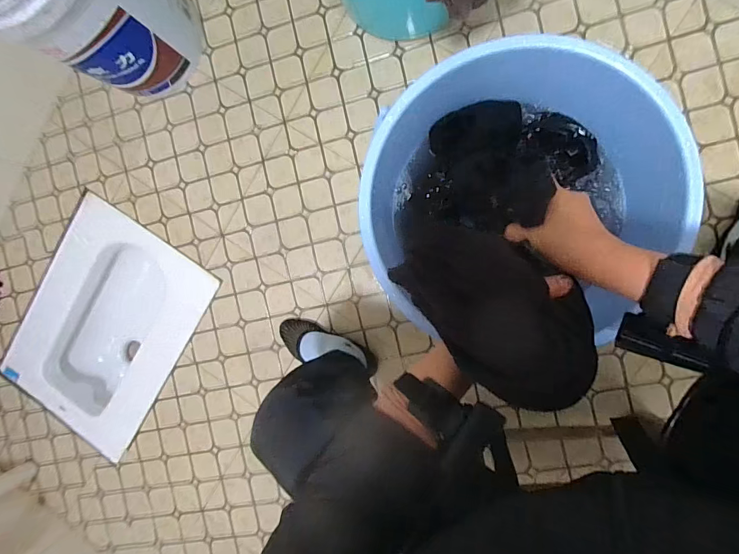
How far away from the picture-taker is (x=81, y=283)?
1.051 m

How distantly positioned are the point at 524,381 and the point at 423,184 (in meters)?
0.353

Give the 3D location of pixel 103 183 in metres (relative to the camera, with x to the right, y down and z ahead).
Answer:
(-0.657, -0.231, 0.959)

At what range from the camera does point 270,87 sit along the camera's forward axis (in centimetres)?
87.7

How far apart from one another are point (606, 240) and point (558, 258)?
0.043 m

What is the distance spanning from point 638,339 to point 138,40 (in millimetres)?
948

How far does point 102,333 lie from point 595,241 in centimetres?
125.0

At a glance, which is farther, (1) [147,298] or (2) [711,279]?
(1) [147,298]

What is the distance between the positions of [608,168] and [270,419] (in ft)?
1.828

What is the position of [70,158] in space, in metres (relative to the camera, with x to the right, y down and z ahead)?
(-0.746, -0.297, 0.968)

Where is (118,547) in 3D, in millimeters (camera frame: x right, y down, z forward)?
(-631, 679, 999)

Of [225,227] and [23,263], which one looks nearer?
[225,227]

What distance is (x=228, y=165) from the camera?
903 millimetres

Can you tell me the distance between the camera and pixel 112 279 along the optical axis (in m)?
1.098

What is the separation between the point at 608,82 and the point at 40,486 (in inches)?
58.60

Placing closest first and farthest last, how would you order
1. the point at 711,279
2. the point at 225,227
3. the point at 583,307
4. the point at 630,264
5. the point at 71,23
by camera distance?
the point at 711,279 → the point at 630,264 → the point at 583,307 → the point at 71,23 → the point at 225,227

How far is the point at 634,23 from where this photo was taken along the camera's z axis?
0.731 metres

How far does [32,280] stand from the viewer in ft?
3.467

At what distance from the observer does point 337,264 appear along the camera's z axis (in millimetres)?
877

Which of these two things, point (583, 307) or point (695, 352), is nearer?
point (695, 352)

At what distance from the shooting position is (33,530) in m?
0.965

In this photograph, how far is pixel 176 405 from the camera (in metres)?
0.968

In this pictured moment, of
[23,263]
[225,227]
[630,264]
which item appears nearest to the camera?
[630,264]
